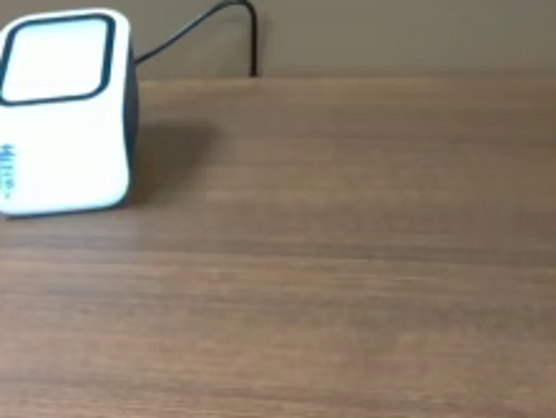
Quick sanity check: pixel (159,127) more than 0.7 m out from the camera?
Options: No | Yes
No
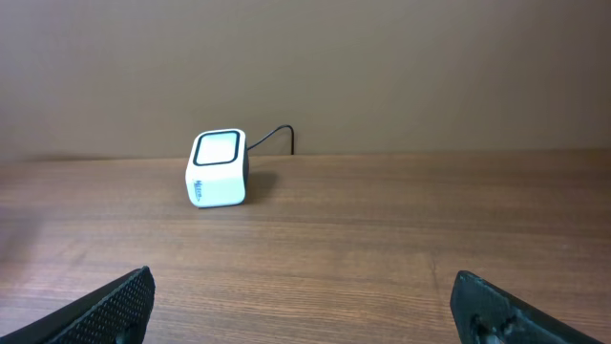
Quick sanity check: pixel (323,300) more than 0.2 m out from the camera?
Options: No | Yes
Yes
